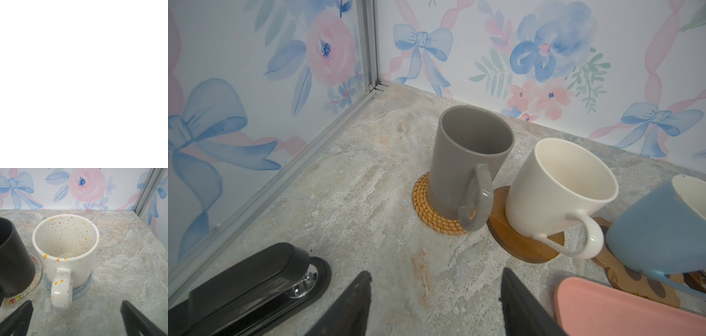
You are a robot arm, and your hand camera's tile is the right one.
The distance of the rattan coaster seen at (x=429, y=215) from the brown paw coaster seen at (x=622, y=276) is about 251 millimeters.
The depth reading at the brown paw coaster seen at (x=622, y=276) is 235 millimeters.
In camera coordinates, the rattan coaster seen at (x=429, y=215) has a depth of 247 millimeters.
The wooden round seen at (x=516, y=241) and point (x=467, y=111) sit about 163 millimeters from each other.
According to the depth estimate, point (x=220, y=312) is 125 millimeters from the camera.
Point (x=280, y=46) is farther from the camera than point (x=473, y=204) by 57 millimeters.
